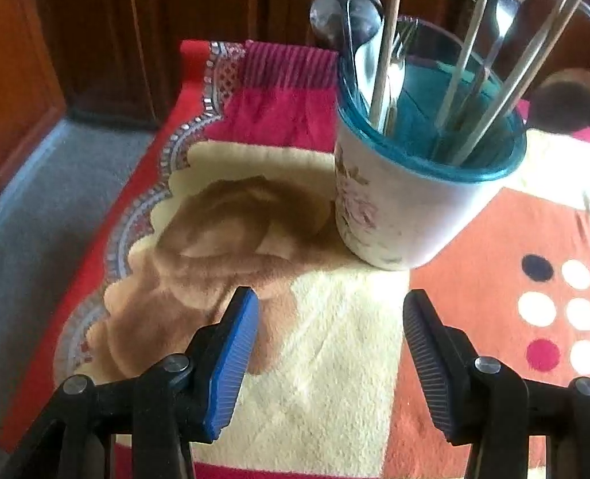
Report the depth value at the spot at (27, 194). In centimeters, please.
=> 89.7 cm
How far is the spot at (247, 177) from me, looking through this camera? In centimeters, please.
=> 29.9 cm
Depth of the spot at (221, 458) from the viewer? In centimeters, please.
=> 17.8 cm
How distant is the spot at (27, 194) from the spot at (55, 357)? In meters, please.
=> 1.002 m
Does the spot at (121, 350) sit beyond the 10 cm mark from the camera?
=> Yep
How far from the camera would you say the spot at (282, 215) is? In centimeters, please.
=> 27.8 cm
